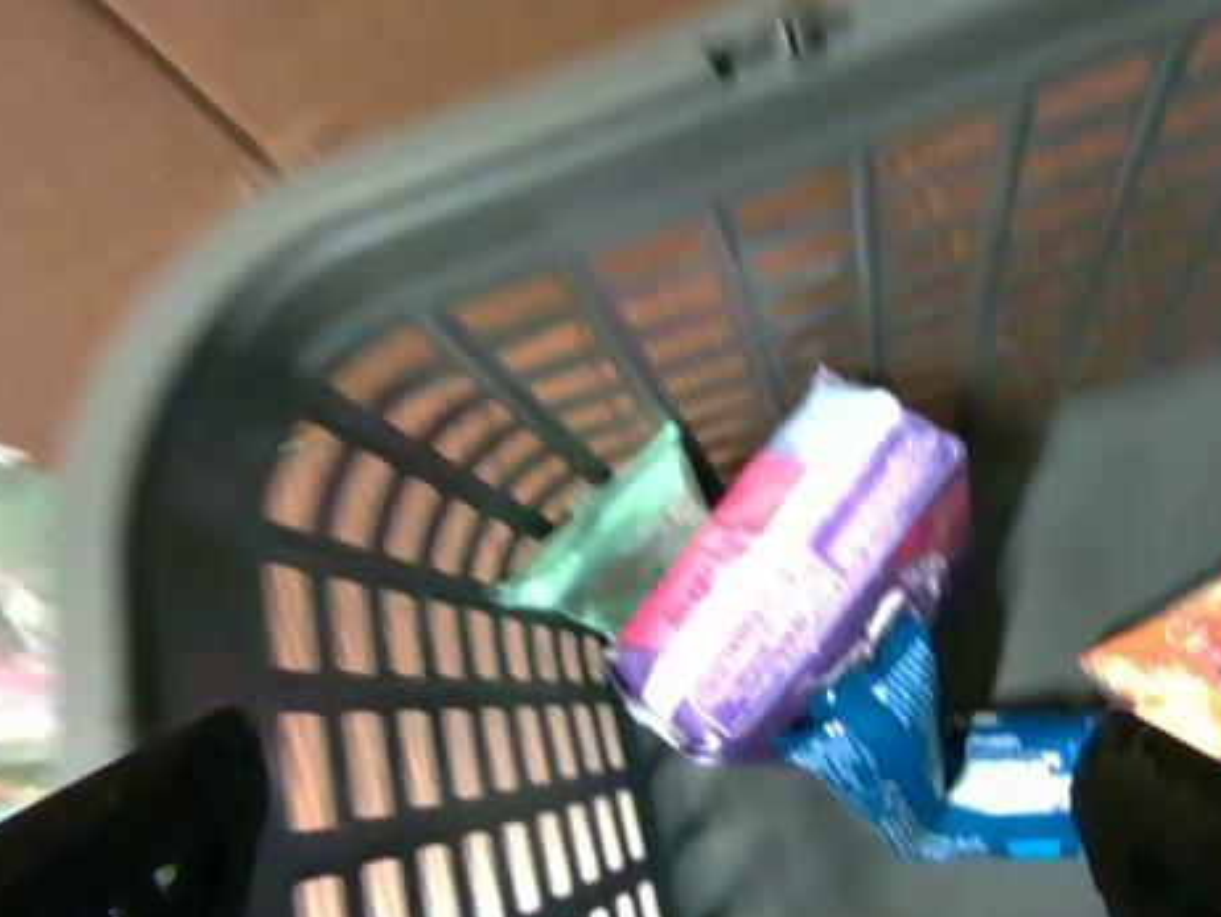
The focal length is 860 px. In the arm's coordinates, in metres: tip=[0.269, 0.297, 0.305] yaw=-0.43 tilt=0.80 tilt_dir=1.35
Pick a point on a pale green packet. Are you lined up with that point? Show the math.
Pale green packet: at (601, 561)
Going straight down, the gripper lands at: (784, 747)
Gap right in the image ≈ -0.062 m
Gap up in the image ≈ 0.061 m
Image right, in the arm's axes = (cos(yaw), sin(yaw)) = (cos(-0.43), sin(-0.43)) = (0.909, -0.417)
Image up, in the arm's axes = (-sin(yaw), cos(yaw)) = (0.417, 0.909)
Move = gap right * image right + gap up * image up = -0.062 * (0.909, -0.417) + 0.061 * (0.417, 0.909) = (-0.031, 0.081) m
Goal = tip + move = (0.269, 0.297) + (-0.031, 0.081) = (0.238, 0.378) m
Length of the move = sqrt((-0.031)^2 + 0.081^2) = 0.087 m
Lined up (within 0.02 m)? 0.087 >= 0.02, so no
